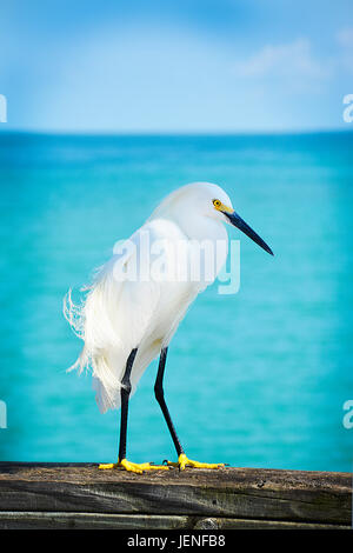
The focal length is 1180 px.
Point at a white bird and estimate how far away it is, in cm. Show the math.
Location: (151, 300)
Endpoints: (101, 467), (198, 182)
Apparent size = sqrt((198 - 101)**2 + (467 - 182)**2) = 301 px
Physical size ~ 38.0 cm
Distance = focal length * physical size / apparent size = 1180 * 38.0 / 301 = 149.0 cm
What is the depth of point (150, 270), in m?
1.48
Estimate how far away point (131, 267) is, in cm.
149.2
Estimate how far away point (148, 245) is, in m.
1.47
